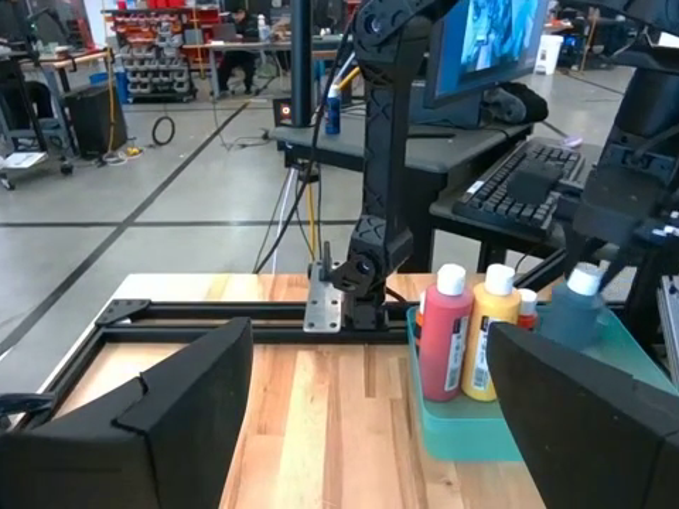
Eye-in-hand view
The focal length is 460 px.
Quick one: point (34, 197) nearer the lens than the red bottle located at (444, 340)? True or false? False
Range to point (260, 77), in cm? 623 centimetres
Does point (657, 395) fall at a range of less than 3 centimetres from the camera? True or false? False
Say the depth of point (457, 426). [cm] 44 centimetres
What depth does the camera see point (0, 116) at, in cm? 359 centimetres
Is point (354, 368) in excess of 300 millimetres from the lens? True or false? True
